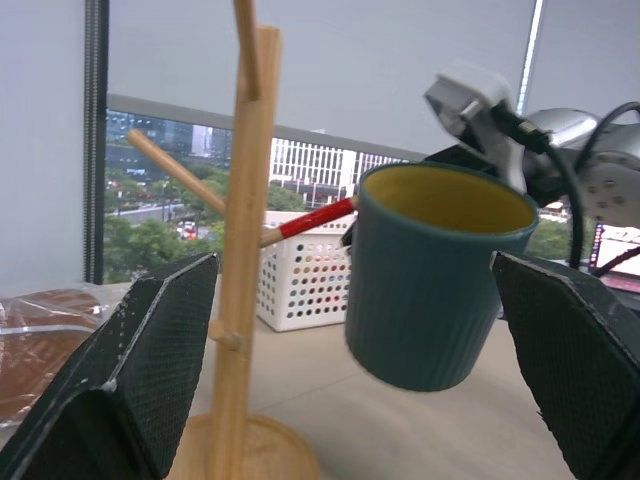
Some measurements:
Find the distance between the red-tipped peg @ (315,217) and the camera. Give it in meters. It's 0.219 m away.
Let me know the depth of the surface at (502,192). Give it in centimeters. 20.1 cm or so.
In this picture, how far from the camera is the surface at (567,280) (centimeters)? Looks like 7.2 cm.
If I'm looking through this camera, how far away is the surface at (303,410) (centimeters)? Somewhere near 36.2 cm.
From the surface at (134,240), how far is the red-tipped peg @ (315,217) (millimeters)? Approximately 574 mm.
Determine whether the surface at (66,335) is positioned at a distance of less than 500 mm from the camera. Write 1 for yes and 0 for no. 1
